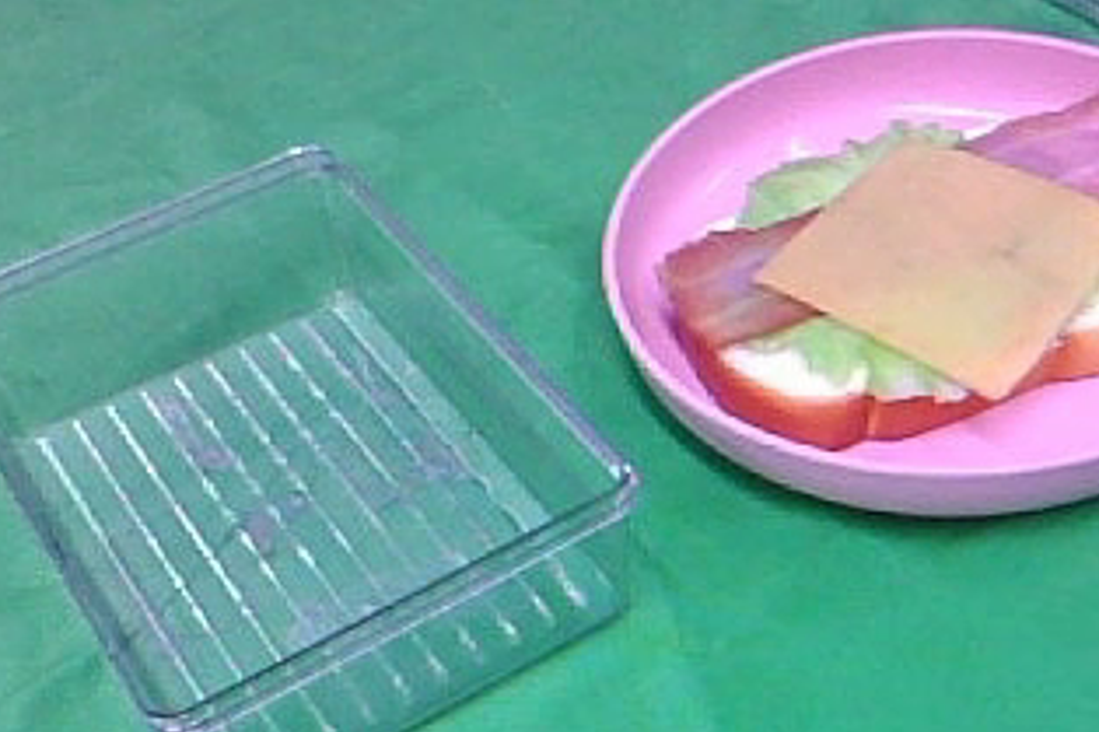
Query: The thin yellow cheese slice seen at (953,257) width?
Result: 8.0 centimetres
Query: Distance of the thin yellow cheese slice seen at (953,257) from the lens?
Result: 51.2 centimetres
